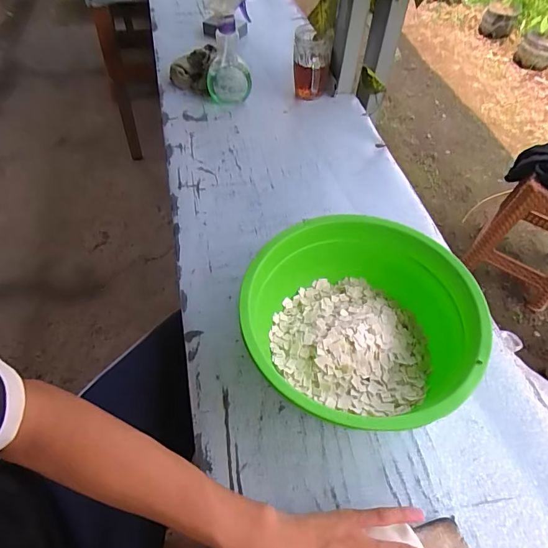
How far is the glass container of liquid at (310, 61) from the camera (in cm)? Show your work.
Edge pixels: (308, 23), (302, 99)
Physical size ≈ 16.1 cm
Apparent size = √((308 - 302)² + (99 - 23)²) = 76 px
Focal length ≈ 420 px
Distance = focal length × physical size / apparent size = 420 × 16.1 / 76 = 89.0 cm
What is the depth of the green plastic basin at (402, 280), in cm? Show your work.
Edge pixels: (239, 323), (491, 323)
Physical size ≈ 29.1 cm
Apparent size = 491 - 239 = 252 px
Distance = focal length × physical size / apparent size = 420 × 29.1 / 252 = 48.5 cm
